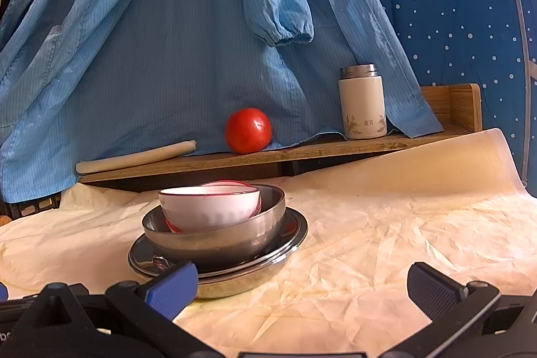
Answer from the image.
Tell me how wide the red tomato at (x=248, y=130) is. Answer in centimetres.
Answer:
Close to 7.0 centimetres.
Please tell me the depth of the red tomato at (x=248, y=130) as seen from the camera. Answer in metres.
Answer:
Around 0.464 metres.
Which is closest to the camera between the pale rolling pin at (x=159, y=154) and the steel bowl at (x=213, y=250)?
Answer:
The steel bowl, it seems.
